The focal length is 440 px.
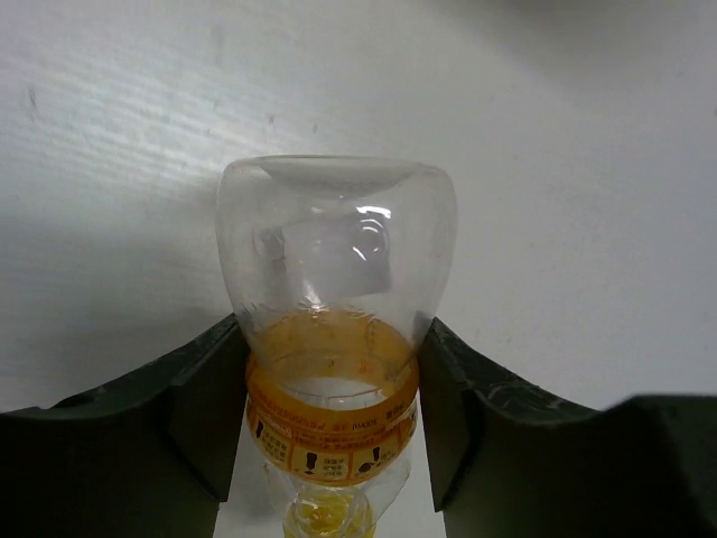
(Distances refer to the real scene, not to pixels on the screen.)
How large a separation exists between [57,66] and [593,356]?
0.317m

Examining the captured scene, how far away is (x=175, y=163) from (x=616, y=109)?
25.2 cm

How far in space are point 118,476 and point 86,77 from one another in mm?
136

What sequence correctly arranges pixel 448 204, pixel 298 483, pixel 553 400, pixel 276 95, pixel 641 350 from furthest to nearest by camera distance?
1. pixel 641 350
2. pixel 448 204
3. pixel 276 95
4. pixel 298 483
5. pixel 553 400

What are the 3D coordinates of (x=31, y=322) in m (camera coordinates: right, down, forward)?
(-0.108, 0.017, 0.148)

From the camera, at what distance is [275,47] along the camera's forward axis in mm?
170

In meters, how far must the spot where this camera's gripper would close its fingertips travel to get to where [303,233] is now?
0.050

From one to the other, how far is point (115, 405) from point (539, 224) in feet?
0.763

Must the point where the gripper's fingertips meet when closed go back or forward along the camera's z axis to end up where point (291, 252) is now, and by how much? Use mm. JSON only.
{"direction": "forward", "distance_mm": 33}

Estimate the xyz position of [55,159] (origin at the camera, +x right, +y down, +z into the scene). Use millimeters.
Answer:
(-98, -38, 144)

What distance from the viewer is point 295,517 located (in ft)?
0.440

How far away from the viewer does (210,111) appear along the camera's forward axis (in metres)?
0.163

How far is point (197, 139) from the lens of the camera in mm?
163

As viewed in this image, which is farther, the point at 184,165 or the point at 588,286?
the point at 588,286

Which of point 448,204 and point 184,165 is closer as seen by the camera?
point 184,165

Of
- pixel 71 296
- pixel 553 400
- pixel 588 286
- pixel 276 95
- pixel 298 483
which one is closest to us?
pixel 553 400

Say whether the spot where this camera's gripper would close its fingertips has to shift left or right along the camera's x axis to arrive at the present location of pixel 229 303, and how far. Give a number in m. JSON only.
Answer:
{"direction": "left", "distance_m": 0.043}

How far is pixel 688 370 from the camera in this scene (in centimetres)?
34.1

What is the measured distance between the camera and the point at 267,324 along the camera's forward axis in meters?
0.129

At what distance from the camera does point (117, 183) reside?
15.3 centimetres

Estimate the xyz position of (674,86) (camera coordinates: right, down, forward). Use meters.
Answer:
(0.211, -0.121, 0.282)

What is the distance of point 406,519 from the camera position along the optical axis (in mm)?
235

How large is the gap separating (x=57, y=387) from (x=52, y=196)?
6.7 cm

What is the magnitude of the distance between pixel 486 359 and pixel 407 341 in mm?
34

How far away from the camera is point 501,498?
0.066 meters

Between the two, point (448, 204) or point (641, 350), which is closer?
point (448, 204)

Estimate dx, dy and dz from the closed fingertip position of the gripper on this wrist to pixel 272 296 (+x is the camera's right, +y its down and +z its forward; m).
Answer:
(-0.026, -0.007, 0.027)
